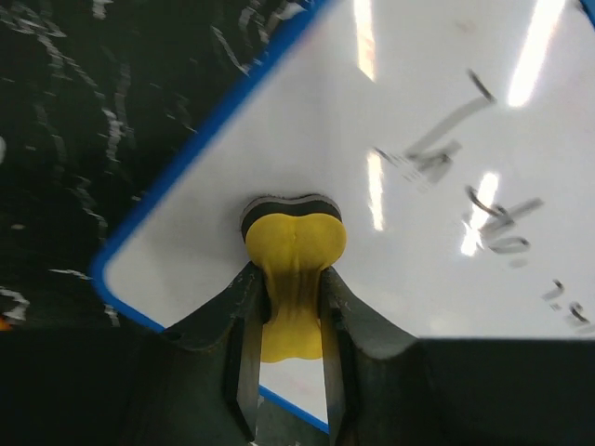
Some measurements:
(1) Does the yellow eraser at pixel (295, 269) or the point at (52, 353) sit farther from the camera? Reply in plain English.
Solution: Of the yellow eraser at pixel (295, 269) and the point at (52, 353), the one sitting further away is the yellow eraser at pixel (295, 269).
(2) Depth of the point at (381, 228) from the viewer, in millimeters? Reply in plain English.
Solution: The point at (381, 228) sits 149 millimeters from the camera.
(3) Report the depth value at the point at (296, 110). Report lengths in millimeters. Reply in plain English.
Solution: The depth of the point at (296, 110) is 128 millimeters.
